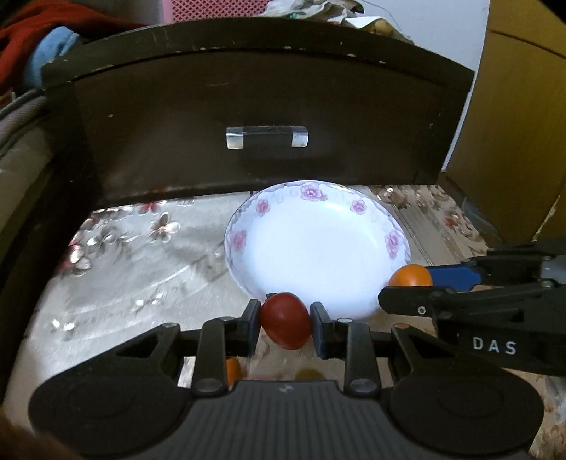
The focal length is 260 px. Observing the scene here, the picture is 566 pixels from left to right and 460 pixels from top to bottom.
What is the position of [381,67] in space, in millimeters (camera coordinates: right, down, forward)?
(109, -201, 231)

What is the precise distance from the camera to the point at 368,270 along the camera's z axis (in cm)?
25.6

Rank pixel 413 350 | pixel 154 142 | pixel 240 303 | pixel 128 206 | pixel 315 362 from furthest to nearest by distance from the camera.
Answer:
pixel 128 206
pixel 154 142
pixel 240 303
pixel 315 362
pixel 413 350

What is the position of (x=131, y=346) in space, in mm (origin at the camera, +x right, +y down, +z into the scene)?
(-51, 34, 73)

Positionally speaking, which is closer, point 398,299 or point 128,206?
point 398,299

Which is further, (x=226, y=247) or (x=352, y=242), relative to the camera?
(x=352, y=242)

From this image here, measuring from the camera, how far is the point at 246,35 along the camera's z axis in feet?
0.63

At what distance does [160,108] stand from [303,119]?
161 mm

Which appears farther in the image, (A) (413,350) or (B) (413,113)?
(B) (413,113)

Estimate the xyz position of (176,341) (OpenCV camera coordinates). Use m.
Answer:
(-0.040, 0.035, 0.087)

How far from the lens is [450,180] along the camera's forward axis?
32.18 inches

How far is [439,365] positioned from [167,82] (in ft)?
1.00

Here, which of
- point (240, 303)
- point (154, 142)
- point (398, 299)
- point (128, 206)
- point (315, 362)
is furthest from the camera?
point (128, 206)

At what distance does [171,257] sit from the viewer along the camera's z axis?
262mm

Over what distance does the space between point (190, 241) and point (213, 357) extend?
22.1 cm

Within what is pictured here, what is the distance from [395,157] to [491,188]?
0.59 meters

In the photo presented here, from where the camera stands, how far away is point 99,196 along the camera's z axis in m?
0.29

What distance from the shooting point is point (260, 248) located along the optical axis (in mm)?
267

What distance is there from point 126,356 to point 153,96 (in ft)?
0.87

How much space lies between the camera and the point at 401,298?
0.471 feet

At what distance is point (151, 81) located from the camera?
20.8cm

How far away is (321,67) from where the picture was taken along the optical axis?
230mm

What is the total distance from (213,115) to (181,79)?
5.6 cm
